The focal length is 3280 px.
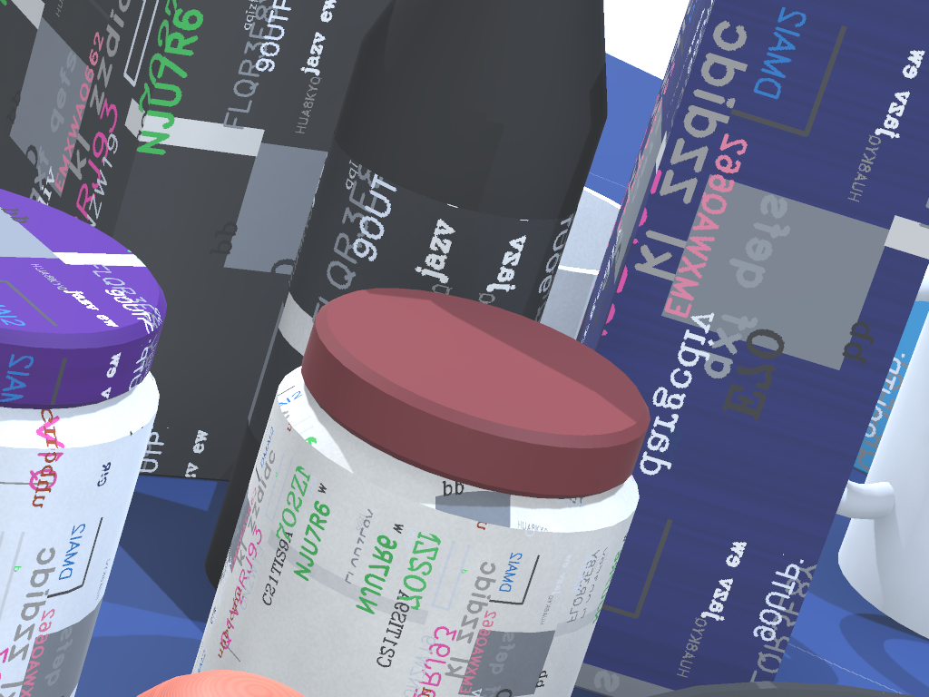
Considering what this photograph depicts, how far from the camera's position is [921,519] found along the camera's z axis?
2.944 ft

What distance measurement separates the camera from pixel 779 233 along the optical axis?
0.762 metres

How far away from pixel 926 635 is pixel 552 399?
0.243m

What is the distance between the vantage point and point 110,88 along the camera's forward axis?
0.817m

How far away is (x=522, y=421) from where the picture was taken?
2.219 feet

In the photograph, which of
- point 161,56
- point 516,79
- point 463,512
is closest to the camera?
point 463,512

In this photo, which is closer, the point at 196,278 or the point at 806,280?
the point at 806,280

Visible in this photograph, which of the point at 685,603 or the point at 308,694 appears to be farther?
the point at 685,603

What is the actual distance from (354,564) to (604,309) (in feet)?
0.433

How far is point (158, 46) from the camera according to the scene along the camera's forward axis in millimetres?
795

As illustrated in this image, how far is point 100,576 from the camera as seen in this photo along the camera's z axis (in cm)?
61.1

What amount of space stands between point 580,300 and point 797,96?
4.44 inches

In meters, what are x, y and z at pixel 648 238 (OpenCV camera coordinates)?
(0.043, -0.026, 0.764)

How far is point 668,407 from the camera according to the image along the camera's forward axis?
778mm

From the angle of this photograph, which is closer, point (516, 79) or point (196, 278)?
point (516, 79)

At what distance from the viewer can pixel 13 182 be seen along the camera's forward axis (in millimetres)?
866

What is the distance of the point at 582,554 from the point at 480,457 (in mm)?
34

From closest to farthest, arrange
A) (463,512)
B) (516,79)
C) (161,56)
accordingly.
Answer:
(463,512), (516,79), (161,56)

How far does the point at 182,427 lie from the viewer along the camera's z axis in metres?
0.842

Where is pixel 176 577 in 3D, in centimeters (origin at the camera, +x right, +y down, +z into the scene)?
(-7.0, 5.5, 79.4)

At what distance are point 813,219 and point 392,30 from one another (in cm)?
10.7

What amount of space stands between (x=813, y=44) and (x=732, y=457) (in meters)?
0.102

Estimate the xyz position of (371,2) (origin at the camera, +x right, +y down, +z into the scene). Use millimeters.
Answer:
(-23, -86, 811)
